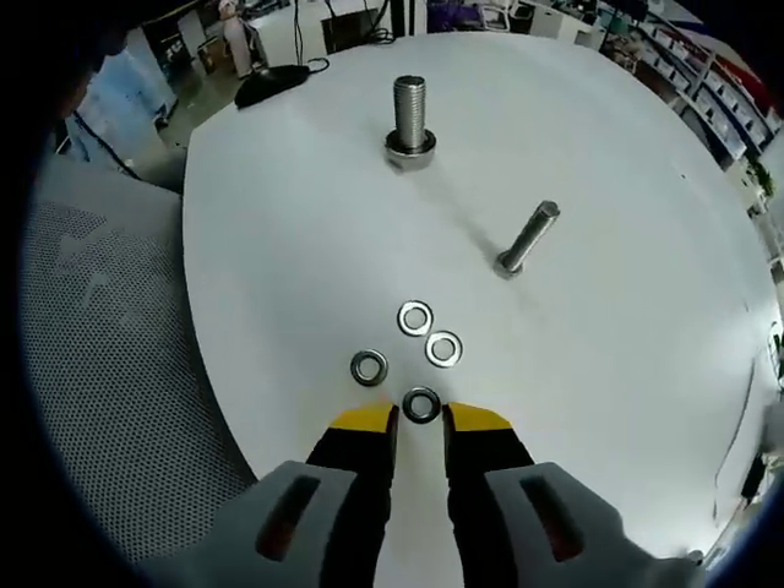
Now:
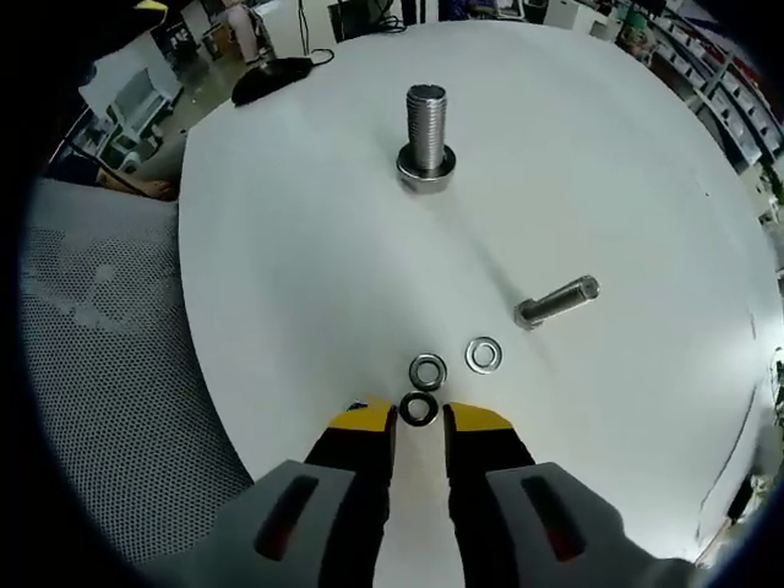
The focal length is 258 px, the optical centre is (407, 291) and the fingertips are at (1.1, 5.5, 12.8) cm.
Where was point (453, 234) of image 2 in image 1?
[436, 202]
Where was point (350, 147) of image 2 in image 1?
[345, 138]
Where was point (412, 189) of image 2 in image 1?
[398, 167]
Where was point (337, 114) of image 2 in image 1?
[333, 112]
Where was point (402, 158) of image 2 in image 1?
[389, 141]
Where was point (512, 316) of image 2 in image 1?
[492, 269]
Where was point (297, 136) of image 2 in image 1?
[296, 131]
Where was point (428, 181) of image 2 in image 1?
[412, 158]
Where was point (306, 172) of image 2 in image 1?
[305, 158]
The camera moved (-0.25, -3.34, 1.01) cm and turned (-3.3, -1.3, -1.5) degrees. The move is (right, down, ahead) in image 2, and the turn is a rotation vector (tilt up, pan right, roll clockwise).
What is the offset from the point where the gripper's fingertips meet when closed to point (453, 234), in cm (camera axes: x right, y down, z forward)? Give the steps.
In image 1: (436, 202)
Lens distortion: too large to triangulate
Depth by eye ≈ 14.7 cm
Right of the camera = (x - centre x) * depth / focal length = (453 - 407) * 14.7 / 258 = 2.6 cm
Down from the camera = (y - centre y) * depth / focal length = (234 - 291) * 14.7 / 258 = -3.2 cm
From the fingertips = (right, down, depth) - fingertips = (2.6, -3.2, 14.7) - (1.1, 5.5, 12.8) = (1.5, -8.7, 1.9) cm
If I closed now, would that point be between the fingertips? no
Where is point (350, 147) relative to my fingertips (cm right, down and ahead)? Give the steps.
In image 1: (345, 138)
Lens distortion: too large to triangulate
Depth by eye ≈ 17.0 cm
Right of the camera ≈ -4.3 cm
Down from the camera ≈ -10.9 cm
From the fingertips = (right, down, depth) - fingertips = (-4.3, -10.9, 17.0) - (1.1, 5.5, 12.8) = (-5.4, -16.4, 4.2) cm
If I closed now, would that point be between the fingertips? no
